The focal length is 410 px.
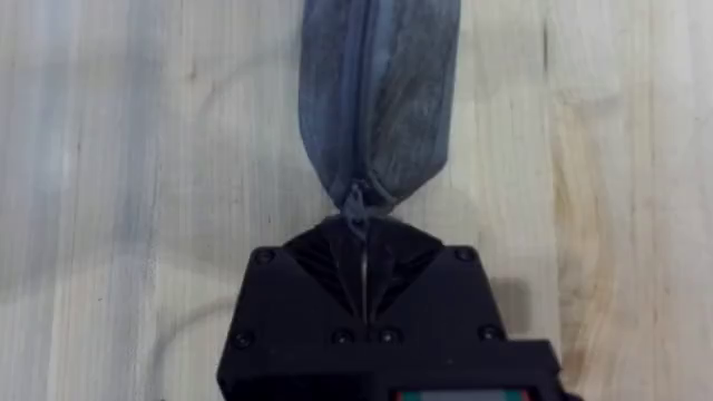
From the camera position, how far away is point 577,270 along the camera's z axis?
0.774ft

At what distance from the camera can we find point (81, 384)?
0.720 ft

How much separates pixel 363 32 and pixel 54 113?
0.616ft

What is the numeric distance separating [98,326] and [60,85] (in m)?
0.14

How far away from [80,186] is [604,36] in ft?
1.06

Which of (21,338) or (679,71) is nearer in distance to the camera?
(21,338)

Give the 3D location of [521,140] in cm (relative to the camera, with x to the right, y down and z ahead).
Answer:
(9.5, -3.2, 24.2)

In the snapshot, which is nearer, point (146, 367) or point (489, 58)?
point (146, 367)

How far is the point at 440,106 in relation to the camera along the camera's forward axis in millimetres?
218

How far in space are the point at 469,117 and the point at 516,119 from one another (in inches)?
1.11

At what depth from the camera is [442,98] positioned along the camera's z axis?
0.22 meters

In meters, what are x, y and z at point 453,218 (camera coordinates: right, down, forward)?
(0.053, 0.014, 0.236)

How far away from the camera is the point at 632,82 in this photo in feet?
0.81

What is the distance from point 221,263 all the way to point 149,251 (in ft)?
0.13

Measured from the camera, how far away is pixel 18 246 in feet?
0.74

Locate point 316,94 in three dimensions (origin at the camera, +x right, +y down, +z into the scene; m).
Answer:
(-0.022, -0.051, 0.204)

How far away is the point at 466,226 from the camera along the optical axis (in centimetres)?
23.6

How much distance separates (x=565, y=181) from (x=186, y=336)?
0.23 m

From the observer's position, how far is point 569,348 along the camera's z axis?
0.760ft

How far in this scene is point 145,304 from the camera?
225mm
